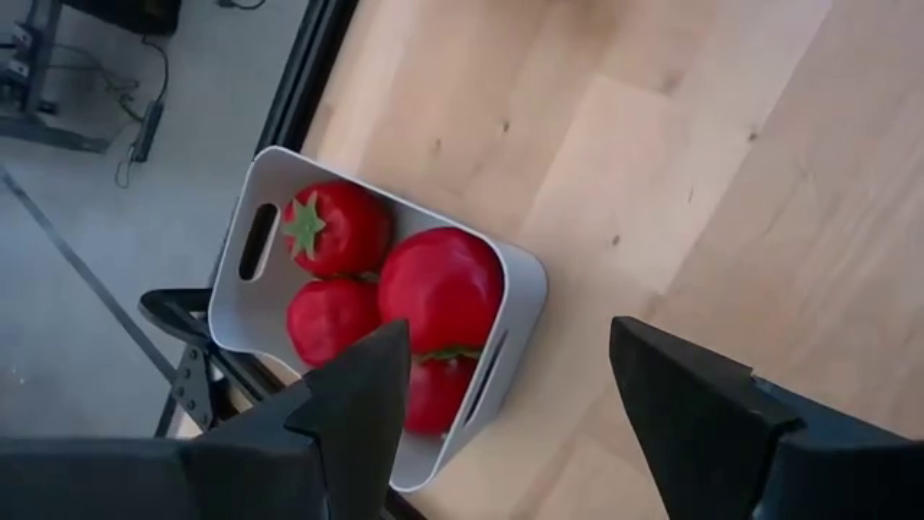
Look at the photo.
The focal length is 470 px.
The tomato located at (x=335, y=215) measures 68 mm across.
